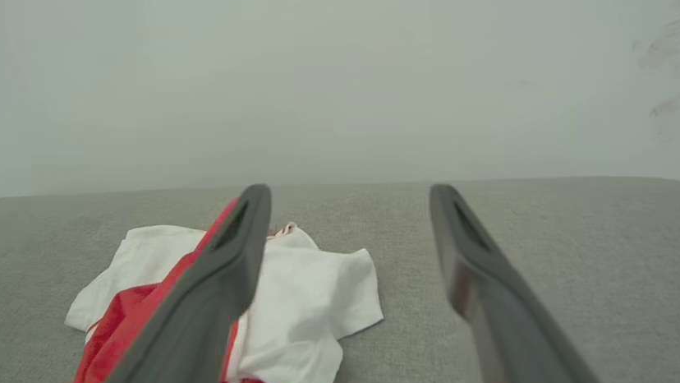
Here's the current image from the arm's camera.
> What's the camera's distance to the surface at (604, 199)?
Depth: 39.7 centimeters.
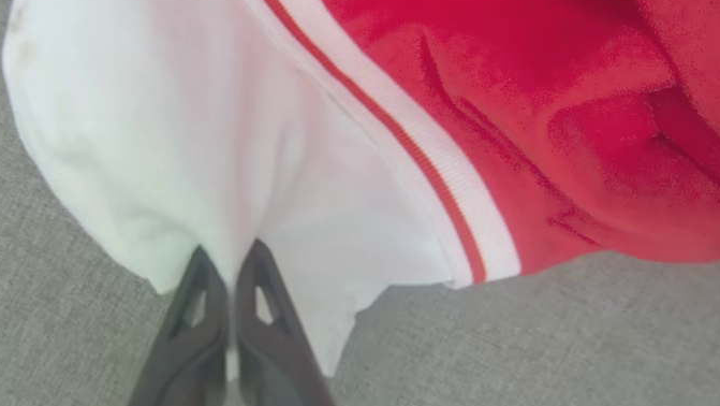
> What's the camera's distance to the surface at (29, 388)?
Depth: 14.7 centimeters.
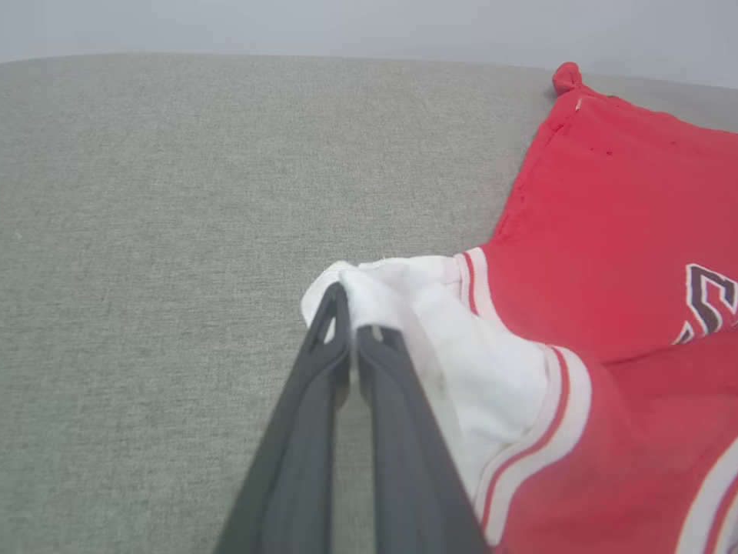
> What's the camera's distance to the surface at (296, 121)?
Depth: 27.6 centimeters.
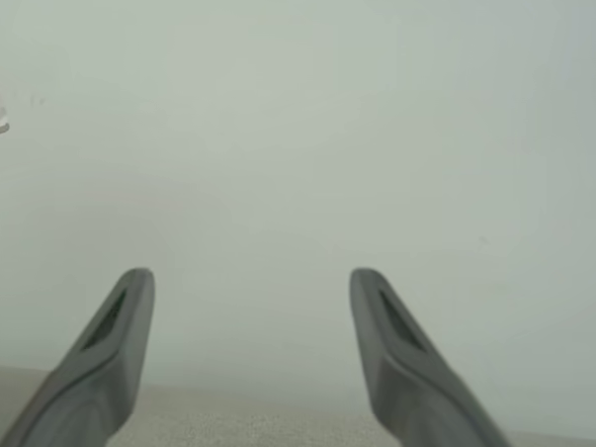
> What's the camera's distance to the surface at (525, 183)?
Depth: 53.7 centimeters.
